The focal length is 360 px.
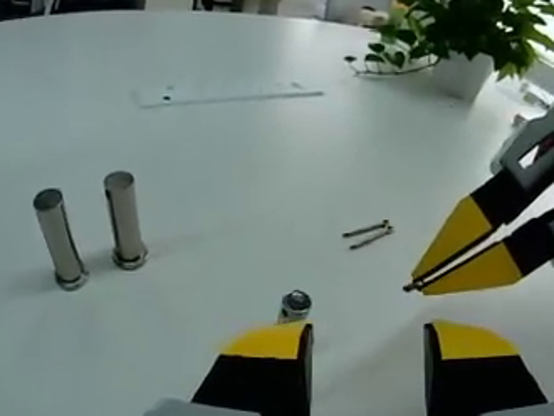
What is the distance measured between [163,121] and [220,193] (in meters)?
0.140

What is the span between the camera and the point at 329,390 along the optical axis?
0.609 feet

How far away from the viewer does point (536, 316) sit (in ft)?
0.788

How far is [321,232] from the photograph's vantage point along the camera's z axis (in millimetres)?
292

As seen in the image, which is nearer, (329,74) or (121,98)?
(121,98)

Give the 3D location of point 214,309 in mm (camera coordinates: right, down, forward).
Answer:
(-42, 64, 219)

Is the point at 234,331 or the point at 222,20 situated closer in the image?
the point at 234,331

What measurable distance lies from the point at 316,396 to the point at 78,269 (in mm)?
164

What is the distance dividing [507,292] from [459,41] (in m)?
0.609

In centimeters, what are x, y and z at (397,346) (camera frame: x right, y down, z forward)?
(7.5, 9.4, 21.4)

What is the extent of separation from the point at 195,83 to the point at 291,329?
17.97 inches

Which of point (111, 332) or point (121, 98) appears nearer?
point (111, 332)

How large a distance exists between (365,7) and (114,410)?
186.5 centimetres

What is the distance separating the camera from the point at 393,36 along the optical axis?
2.328 ft

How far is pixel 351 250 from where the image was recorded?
0.282 meters

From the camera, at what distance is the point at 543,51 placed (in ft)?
5.738

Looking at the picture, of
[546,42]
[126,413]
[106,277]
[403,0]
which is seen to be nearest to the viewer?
[126,413]

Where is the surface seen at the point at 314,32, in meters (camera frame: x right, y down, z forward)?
(0.094, -0.511, 0.949)

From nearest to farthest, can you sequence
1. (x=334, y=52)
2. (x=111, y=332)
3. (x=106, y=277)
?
(x=111, y=332) → (x=106, y=277) → (x=334, y=52)

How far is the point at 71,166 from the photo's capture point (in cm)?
29.1

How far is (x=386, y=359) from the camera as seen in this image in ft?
0.674

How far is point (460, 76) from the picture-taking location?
0.693m

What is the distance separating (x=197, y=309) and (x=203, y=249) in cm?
5.2
